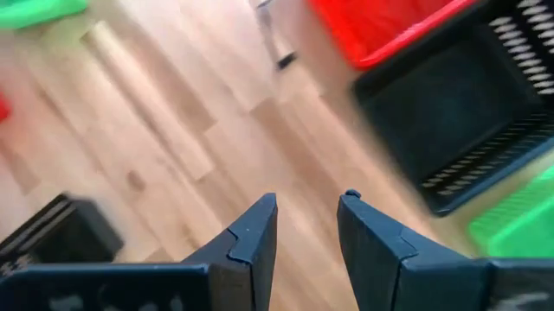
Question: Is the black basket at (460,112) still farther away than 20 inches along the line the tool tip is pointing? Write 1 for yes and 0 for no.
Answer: 0

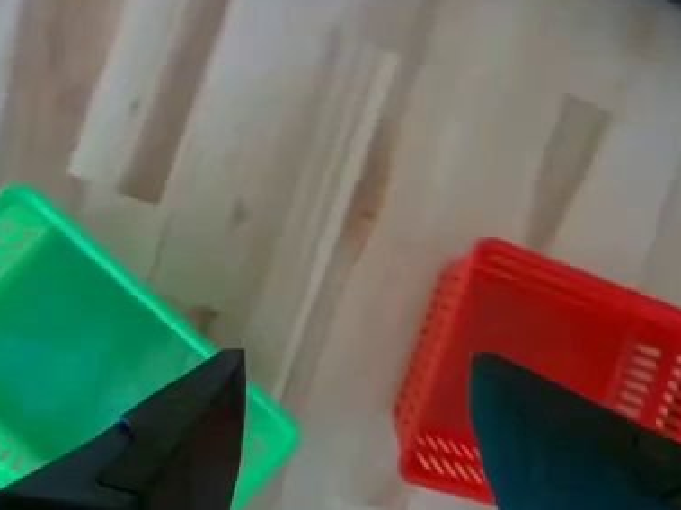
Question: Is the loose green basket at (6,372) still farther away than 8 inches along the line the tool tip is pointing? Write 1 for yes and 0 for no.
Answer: 0

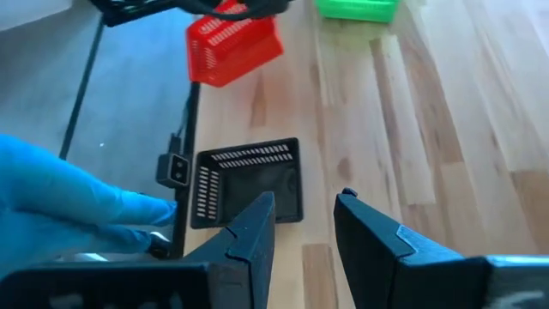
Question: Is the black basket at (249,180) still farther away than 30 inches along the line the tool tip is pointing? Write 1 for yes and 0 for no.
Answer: 0

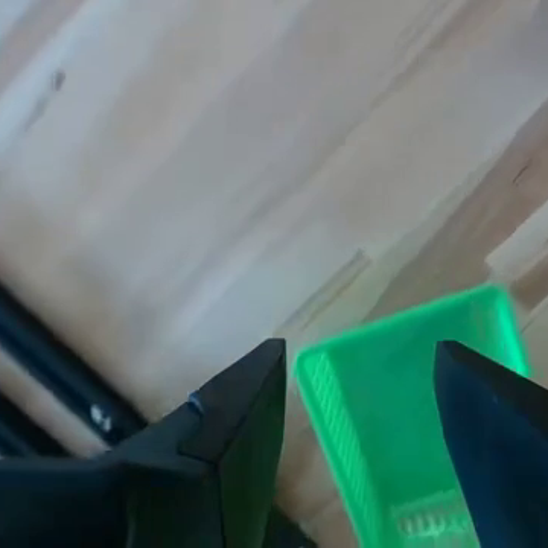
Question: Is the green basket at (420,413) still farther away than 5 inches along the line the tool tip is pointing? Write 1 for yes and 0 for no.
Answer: 1

